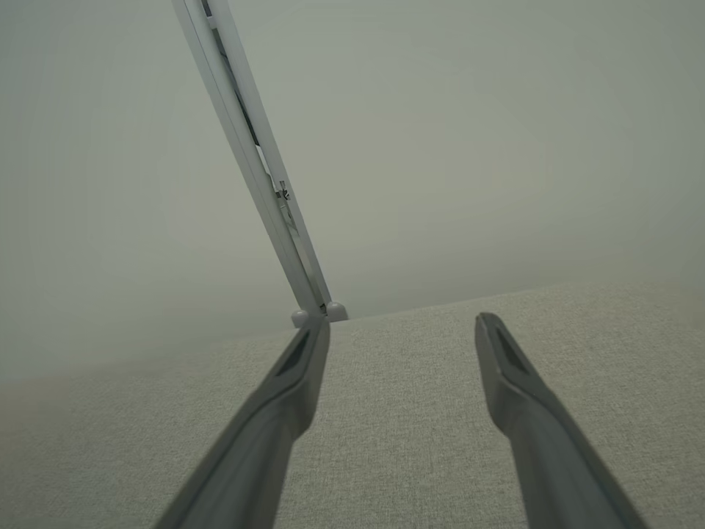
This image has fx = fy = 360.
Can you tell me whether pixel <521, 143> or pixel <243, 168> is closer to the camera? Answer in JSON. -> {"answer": "pixel <521, 143>"}
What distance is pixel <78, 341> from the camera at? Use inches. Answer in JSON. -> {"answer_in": 35.6}
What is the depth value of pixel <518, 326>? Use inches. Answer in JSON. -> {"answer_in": 14.1}
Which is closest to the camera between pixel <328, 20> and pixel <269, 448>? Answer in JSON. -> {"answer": "pixel <269, 448>"}
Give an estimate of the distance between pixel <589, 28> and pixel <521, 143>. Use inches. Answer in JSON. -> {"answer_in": 6.9}
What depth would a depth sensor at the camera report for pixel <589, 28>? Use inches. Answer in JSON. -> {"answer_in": 19.4}
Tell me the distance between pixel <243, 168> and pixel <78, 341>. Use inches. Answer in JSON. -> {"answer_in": 24.4}
